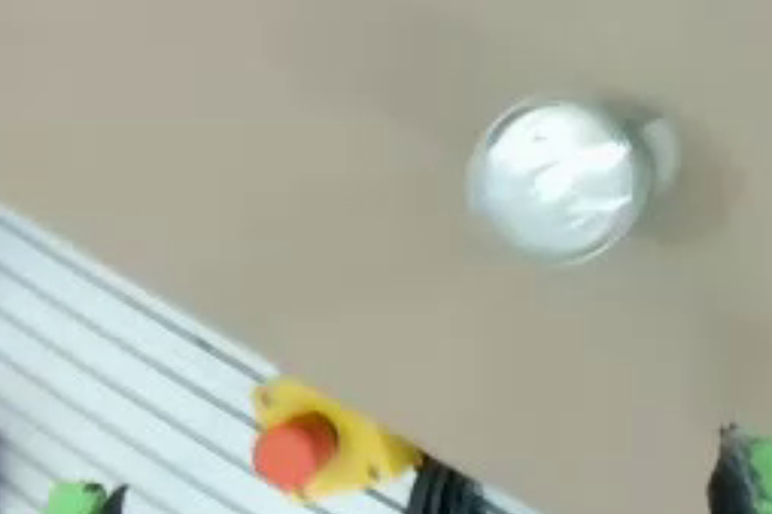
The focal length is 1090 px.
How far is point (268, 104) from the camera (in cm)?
50.8
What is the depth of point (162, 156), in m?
0.527
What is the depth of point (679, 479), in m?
0.466
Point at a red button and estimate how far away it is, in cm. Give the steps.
Location: (293, 448)
Edges: (265, 478), (325, 418)
Size in pixels = √((325 − 265)² + (478 − 418)²) = 85 px
Actual size ≈ 4.7 cm
Distance from the camera = focal length × actual size / size in pixels = 1090 × 4.7 / 85 = 60.3 cm
